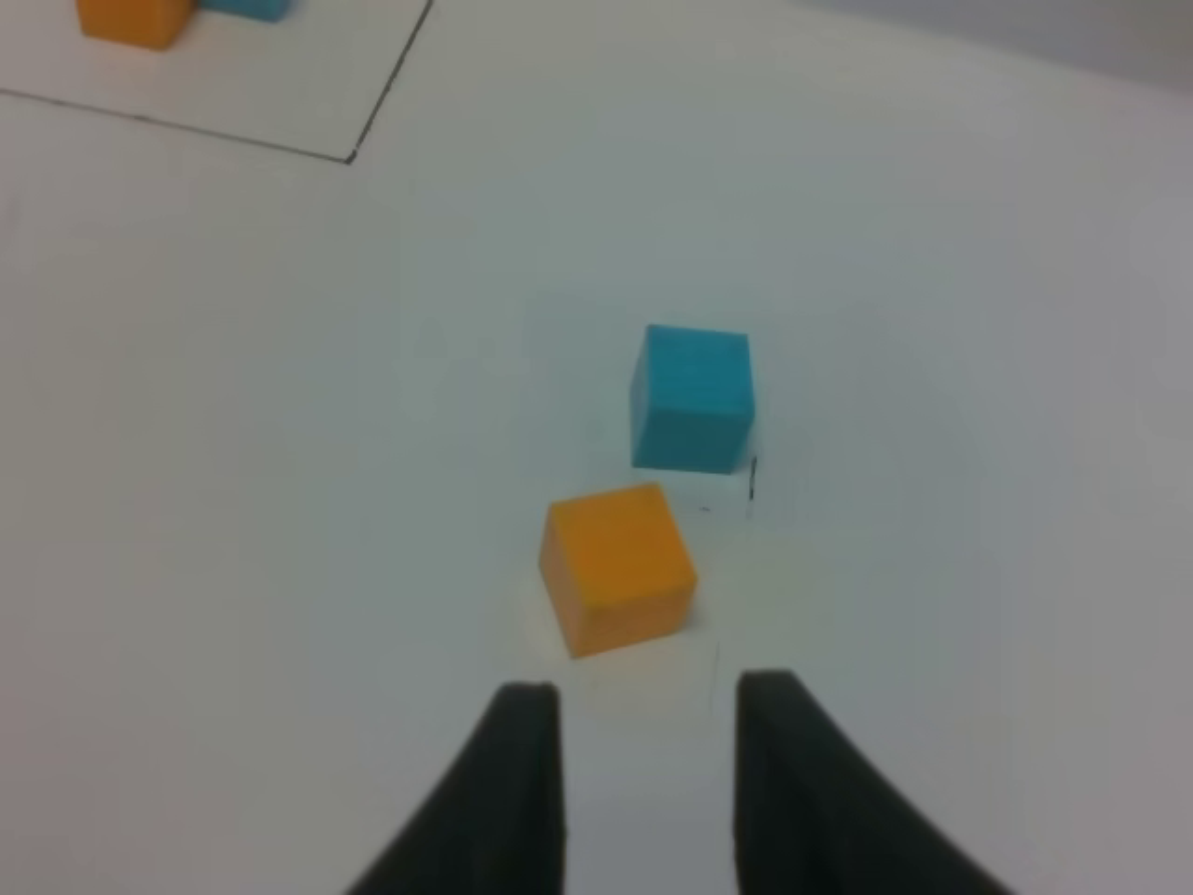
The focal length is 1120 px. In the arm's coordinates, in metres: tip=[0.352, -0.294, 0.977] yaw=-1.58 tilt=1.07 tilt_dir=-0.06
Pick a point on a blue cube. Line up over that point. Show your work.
Blue cube: pixel (690, 396)
Going straight down, the gripper lands: below the image
Error right in the image ≈ 0.050 m
Error up in the image ≈ 0.226 m
Image right, in the arm's axes = (cos(yaw), sin(yaw)) = (cos(-1.58), sin(-1.58)) = (-0.009, -1.000)
Image up, in the arm's axes = (-sin(yaw), cos(yaw)) = (1.000, -0.009)
Move = error right · image right + error up · image up = 0.050 · (-0.009, -1.000) + 0.226 · (1.000, -0.009) = (0.226, -0.052) m
Target = tip + move = (0.352, -0.294) + (0.226, -0.052) = (0.578, -0.346) m
Distance to move = √(0.226² + (-0.052)²) = 0.232 m
Lined up before the move (within 0.02 m)? 0.232 ≥ 0.02, so no
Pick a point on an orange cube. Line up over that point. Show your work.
Orange cube: pixel (616, 569)
Going straight down, the gripper lands: below the image
Error right in the image ≈ 0.022 m
Error up in the image ≈ 0.150 m
Image right, in the arm's axes = (cos(yaw), sin(yaw)) = (cos(-1.58), sin(-1.58)) = (-0.009, -1.000)
Image up, in the arm's axes = (-sin(yaw), cos(yaw)) = (1.000, -0.009)
Move = error right · image right + error up · image up = 0.022 · (-0.009, -1.000) + 0.150 · (1.000, -0.009) = (0.150, -0.023) m
Target = tip + move = (0.352, -0.294) + (0.150, -0.023) = (0.502, -0.317) m
Distance to move = √(0.150² + (-0.023)²) = 0.152 m
Lined up before the move (within 0.02 m)? 0.152 ≥ 0.02, so no
